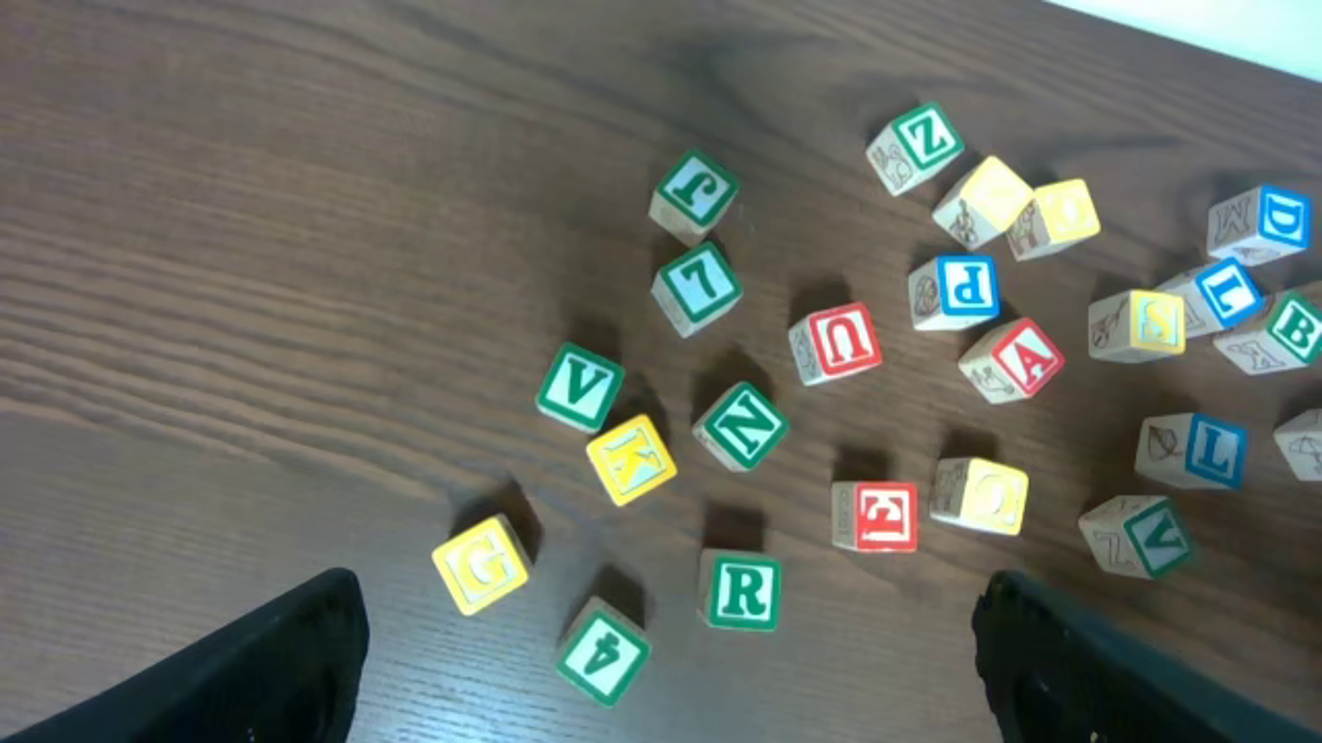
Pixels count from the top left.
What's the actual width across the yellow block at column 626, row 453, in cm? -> 3.0cm
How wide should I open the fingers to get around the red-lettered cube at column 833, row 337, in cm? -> 3.8cm
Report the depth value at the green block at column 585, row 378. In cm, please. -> 29.2cm
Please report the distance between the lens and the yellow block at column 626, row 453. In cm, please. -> 28.9cm
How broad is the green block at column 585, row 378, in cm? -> 3.1cm
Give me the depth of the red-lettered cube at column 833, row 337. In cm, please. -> 30.9cm
